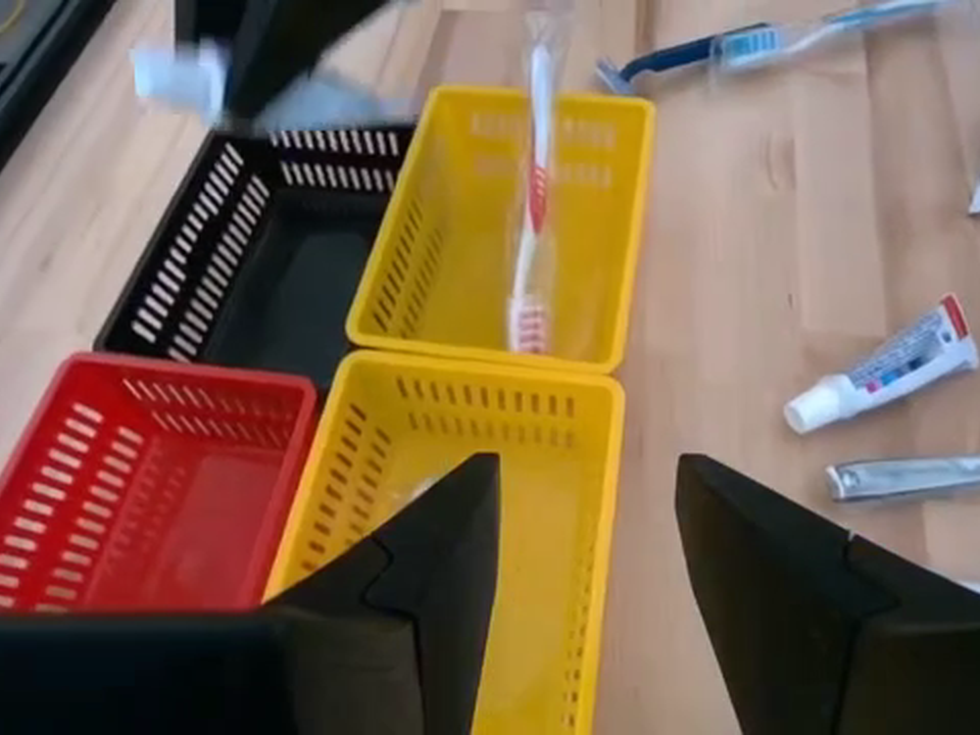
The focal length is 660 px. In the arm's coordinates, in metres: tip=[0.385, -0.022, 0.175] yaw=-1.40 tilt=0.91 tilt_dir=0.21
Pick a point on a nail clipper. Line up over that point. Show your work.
Nail clipper: pixel (915, 474)
Where the gripper would land: (586, 634)
Offset right in the picture ≈ 0.141 m
Offset up in the picture ≈ 0.068 m
Picture right, in the arm's axes = (cos(yaw), sin(yaw)) = (cos(-1.40), sin(-1.40)) = (0.170, -0.985)
Picture up, in the arm's axes = (-sin(yaw), cos(yaw)) = (0.985, 0.170)
Move = offset right × picture right + offset up × picture up = 0.141 × (0.170, -0.985) + 0.068 × (0.985, 0.170) = (0.091, -0.127) m
Goal = tip + move = (0.385, -0.022) + (0.091, -0.127) = (0.476, -0.149) m
Length of the move = √(0.091² + (-0.127)²) = 0.156 m
Lined up to begin with (within 0.02 m)? 0.156 ≥ 0.02, so no
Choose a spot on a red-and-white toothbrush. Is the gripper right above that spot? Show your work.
Red-and-white toothbrush: pixel (531, 194)
Where the gripper would land: (586, 634)
Offset right in the picture ≈ -0.017 m
Offset up in the picture ≈ 0.190 m
Picture right, in the arm's axes = (cos(yaw), sin(yaw)) = (cos(-1.40), sin(-1.40)) = (0.170, -0.985)
Picture up, in the arm's axes = (-sin(yaw), cos(yaw)) = (0.985, 0.170)
Move = offset right × picture right + offset up × picture up = -0.017 × (0.170, -0.985) + 0.190 × (0.985, 0.170) = (0.184, 0.049) m
Goal = tip + move = (0.385, -0.022) + (0.184, 0.049) = (0.569, 0.027) m
Length of the move = √(0.184² + 0.049²) = 0.190 m
Lined up (within 0.02 m)? 0.190 ≥ 0.02, so no
